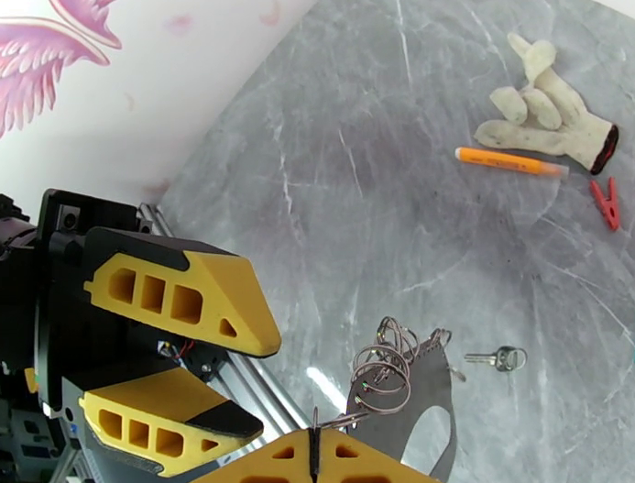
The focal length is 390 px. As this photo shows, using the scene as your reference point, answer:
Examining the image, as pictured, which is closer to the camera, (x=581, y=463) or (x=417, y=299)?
(x=581, y=463)

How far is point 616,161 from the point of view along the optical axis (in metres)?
0.31

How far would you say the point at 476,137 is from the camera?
405 mm

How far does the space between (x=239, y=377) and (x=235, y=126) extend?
0.42 m

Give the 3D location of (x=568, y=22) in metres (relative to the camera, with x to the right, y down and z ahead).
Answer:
(0.352, -0.310, 0.375)

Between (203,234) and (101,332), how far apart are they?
47.0 cm

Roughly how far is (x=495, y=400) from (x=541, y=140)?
26.8 centimetres

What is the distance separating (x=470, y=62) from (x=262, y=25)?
43.9 cm

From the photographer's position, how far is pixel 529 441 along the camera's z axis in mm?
280

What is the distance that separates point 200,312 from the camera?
117mm

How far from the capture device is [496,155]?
37.6 cm

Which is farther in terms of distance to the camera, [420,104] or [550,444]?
[420,104]

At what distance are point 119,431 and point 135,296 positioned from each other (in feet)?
0.18

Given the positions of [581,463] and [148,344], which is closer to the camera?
[148,344]

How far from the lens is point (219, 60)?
26.33 inches

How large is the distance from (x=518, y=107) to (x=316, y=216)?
280mm

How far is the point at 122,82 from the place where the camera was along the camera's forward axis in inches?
22.73

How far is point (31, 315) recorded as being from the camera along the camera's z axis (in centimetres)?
13.1

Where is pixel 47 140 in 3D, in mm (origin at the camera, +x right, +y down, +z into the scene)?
(-476, -183, 534)

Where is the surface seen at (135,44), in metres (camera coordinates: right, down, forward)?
(-0.319, -0.350, 0.554)

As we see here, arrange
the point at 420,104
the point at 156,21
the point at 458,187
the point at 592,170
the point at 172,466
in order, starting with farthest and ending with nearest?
the point at 156,21 → the point at 420,104 → the point at 458,187 → the point at 592,170 → the point at 172,466

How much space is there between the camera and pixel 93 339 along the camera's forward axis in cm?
13.6

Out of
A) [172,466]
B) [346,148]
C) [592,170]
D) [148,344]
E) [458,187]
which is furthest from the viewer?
[346,148]
